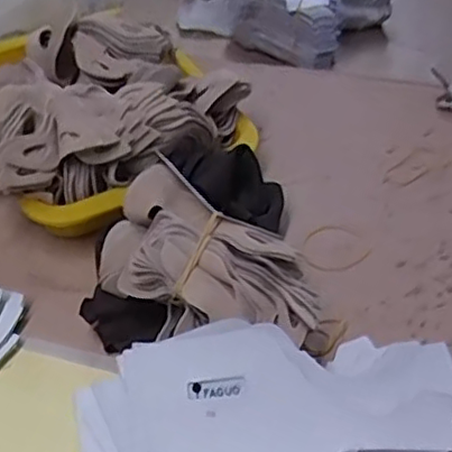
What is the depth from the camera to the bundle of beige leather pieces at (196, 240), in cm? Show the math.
Edges: (124, 197), (319, 329)
True span across the line of sight ≈ 15.1 cm
Apparent span = sqrt((319 - 124)^2 + (329 - 197)^2) = 235 px
Focal length ≈ 690 px
Depth = focal length * true span / apparent span = 690 * 15.1 / 235 = 44.3 cm
